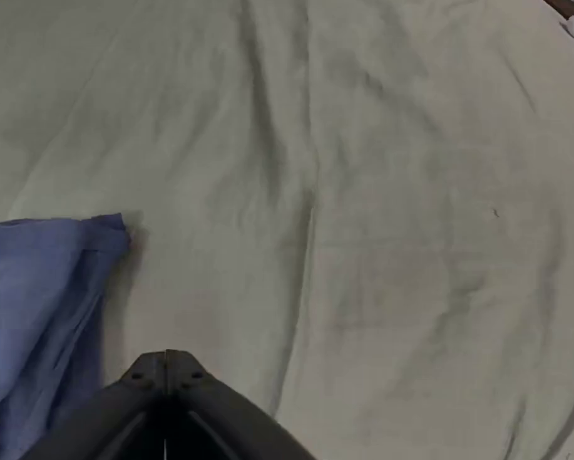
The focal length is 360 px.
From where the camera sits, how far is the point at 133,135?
0.250 m

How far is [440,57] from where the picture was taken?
0.303 meters

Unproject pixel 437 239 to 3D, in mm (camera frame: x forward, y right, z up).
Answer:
(215, 94, -7)

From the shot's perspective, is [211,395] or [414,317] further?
[414,317]

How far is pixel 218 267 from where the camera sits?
20.1 centimetres

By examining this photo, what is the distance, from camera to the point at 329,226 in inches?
8.51

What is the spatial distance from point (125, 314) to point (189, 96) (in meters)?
0.181

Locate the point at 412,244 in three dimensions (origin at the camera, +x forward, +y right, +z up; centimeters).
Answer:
(21.3, 7.7, -0.9)

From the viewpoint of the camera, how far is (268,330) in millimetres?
186

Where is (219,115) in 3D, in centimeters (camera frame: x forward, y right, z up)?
(25.8, -4.8, 8.7)

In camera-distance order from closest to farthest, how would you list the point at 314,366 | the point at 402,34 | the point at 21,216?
the point at 314,366 → the point at 21,216 → the point at 402,34

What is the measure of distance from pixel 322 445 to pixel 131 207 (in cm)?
18.4

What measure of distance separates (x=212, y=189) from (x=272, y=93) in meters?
0.099

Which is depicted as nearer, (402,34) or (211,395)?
(211,395)

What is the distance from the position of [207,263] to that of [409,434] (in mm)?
147

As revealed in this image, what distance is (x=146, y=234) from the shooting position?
8.26 inches

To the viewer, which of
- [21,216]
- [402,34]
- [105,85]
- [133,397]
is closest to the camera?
[133,397]

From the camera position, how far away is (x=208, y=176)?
0.759 ft

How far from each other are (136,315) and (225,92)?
186 millimetres

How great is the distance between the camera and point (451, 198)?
0.753 ft

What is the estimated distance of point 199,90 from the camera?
0.896ft

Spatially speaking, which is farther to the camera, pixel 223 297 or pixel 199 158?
pixel 199 158

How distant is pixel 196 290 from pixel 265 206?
6.6cm
